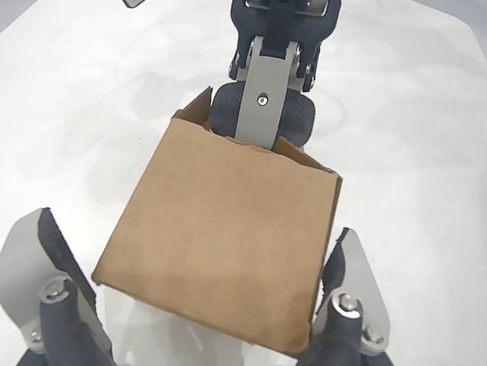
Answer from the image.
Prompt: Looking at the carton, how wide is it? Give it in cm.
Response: Something like 8.0 centimetres.

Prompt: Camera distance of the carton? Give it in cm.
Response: Around 10.2 centimetres.

